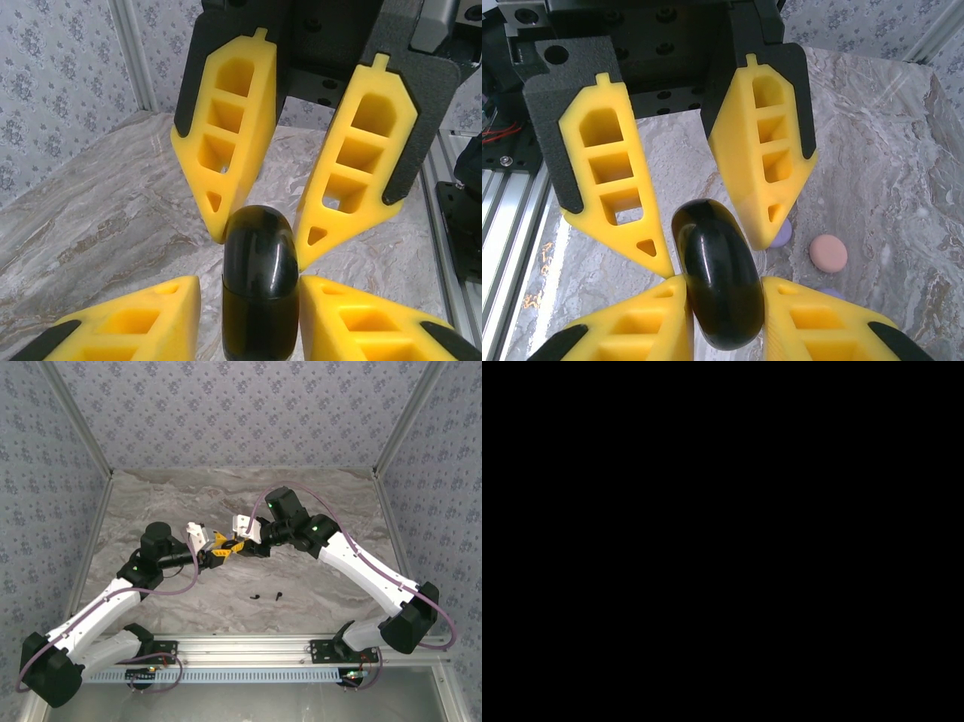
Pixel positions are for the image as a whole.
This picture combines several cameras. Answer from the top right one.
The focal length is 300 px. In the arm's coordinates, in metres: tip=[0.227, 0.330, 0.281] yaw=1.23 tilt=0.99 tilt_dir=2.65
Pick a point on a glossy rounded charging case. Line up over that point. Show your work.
Glossy rounded charging case: pixel (717, 260)
Where the gripper would land: (727, 291)
Offset right in the picture ≈ -0.006 m
Offset up in the picture ≈ 0.004 m
Picture right, in the arm's axes = (cos(yaw), sin(yaw)) = (cos(1.23), sin(1.23)) = (0.334, 0.942)
Picture up, in the arm's axes = (-sin(yaw), cos(yaw)) = (-0.942, 0.334)
Move = offset right × picture right + offset up × picture up = -0.006 × (0.334, 0.942) + 0.004 × (-0.942, 0.334) = (-0.006, -0.004) m
Target = tip + move = (0.227, 0.330) + (-0.006, -0.004) = (0.221, 0.326) m
Distance to move = √((-0.006)² + (-0.004)²) = 0.007 m
Lined up to begin with (within 0.02 m)? 0.007 < 0.02, so yes
